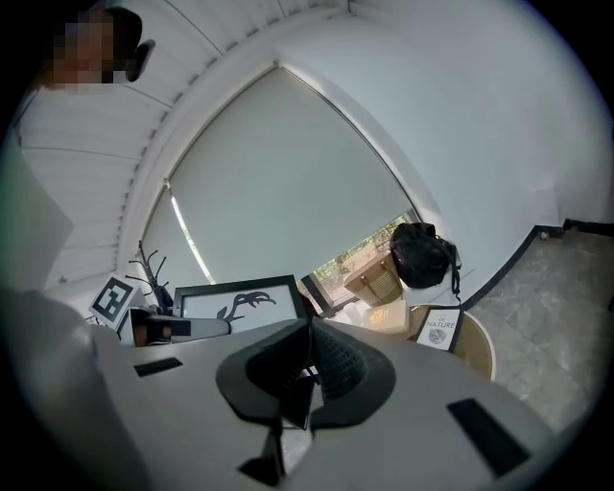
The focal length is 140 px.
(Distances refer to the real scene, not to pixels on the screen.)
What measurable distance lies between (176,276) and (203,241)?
2.381ft

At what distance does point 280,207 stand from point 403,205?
34.56 inches

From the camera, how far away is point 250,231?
1.14 metres

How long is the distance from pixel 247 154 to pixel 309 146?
21.24 inches

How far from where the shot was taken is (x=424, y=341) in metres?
0.38

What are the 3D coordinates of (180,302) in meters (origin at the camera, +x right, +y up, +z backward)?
(-0.191, -0.084, -0.166)

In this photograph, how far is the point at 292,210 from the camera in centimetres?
104.6

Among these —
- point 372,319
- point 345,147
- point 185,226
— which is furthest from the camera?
point 185,226

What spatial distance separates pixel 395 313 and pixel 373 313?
127 millimetres

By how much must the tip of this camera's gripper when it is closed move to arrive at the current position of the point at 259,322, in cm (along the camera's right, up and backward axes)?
(-6.5, -5.7, -8.3)

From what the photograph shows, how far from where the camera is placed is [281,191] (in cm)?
104.4

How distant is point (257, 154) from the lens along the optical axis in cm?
104.7

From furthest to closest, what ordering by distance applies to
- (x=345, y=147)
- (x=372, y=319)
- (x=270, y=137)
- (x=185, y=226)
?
(x=185, y=226), (x=270, y=137), (x=345, y=147), (x=372, y=319)

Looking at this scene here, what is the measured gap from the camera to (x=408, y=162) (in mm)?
686

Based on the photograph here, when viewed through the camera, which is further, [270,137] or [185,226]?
[185,226]

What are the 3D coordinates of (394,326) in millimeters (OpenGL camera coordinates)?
(352, -334, -511)

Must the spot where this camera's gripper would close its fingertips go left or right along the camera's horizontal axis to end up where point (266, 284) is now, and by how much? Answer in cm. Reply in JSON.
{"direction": "left", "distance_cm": 6.5}

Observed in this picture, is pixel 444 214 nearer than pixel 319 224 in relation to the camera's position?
Yes

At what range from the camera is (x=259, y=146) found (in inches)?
40.73

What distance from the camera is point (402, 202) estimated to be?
882 millimetres

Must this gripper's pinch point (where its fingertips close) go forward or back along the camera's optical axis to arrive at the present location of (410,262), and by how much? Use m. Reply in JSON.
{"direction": "forward", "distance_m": 0.543}

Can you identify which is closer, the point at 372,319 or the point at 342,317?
the point at 372,319

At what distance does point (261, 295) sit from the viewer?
0.22 meters

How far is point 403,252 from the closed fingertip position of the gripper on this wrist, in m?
0.78

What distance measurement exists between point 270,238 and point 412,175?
1.07 meters

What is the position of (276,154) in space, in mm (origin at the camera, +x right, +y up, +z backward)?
(-258, 714, -1017)

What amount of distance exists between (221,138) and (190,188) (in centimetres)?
60.7
